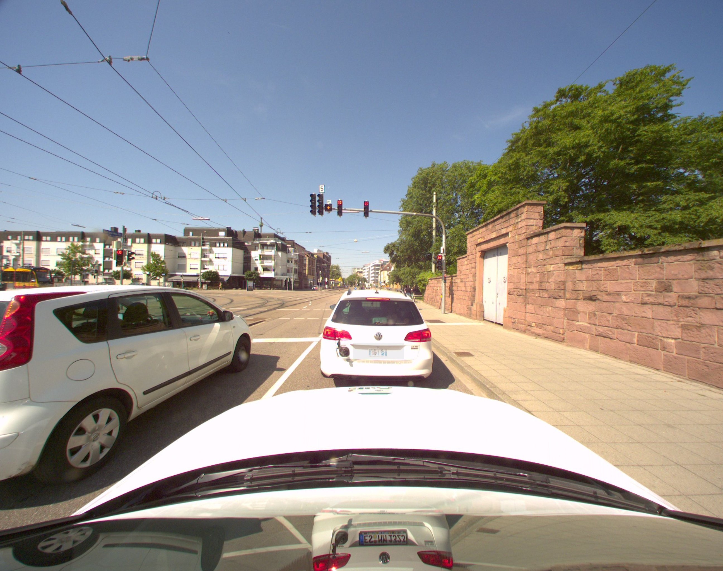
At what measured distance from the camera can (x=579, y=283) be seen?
5.99 meters

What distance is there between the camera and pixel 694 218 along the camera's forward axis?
975 cm

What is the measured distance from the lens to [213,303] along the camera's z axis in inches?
166

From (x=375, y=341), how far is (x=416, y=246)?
2403cm

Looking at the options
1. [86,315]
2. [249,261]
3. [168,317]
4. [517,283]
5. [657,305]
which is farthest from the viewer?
[249,261]

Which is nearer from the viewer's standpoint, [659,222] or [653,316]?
[653,316]

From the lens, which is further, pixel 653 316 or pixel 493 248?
pixel 493 248

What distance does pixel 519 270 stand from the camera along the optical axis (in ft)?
27.0

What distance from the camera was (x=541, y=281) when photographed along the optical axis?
7235 millimetres

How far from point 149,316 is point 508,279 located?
9155 millimetres

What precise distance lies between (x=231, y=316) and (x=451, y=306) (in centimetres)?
1300

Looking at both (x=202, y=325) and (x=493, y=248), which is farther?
(x=493, y=248)

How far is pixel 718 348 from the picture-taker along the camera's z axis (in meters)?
3.59

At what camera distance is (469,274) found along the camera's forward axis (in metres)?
12.3

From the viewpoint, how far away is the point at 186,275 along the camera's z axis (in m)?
63.4

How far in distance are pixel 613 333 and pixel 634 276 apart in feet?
3.67

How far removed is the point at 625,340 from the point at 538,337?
233 cm

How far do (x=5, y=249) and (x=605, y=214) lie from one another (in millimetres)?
105980

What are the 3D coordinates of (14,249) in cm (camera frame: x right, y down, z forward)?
(-8073, -771, 6196)

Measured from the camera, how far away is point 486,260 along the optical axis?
11319 mm

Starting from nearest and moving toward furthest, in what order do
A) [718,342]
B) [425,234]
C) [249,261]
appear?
[718,342] → [425,234] → [249,261]

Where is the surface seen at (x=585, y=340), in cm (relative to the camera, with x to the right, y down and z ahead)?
(469, 120, 581)

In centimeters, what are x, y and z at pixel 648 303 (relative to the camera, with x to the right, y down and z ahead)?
(471, 32, 452)
